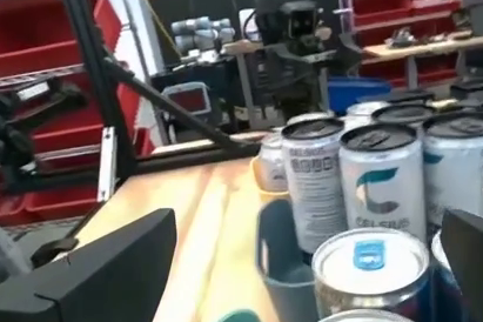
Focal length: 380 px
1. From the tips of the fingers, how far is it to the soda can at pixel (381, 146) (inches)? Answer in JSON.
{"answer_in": 6.2}
